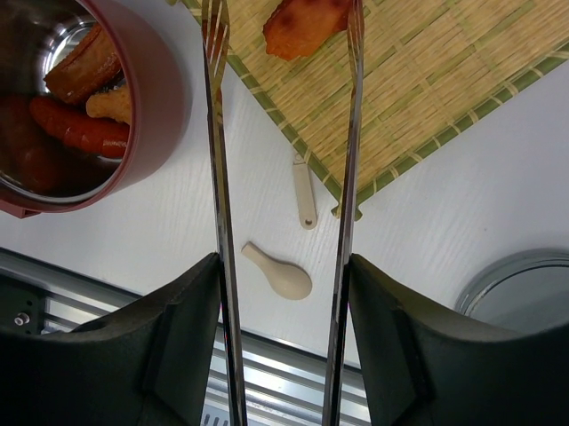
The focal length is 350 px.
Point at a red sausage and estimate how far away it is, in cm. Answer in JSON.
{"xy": [103, 137], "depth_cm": 27.5}
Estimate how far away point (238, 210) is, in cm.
31.2
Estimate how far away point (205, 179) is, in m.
0.306
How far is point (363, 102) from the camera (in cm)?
26.5
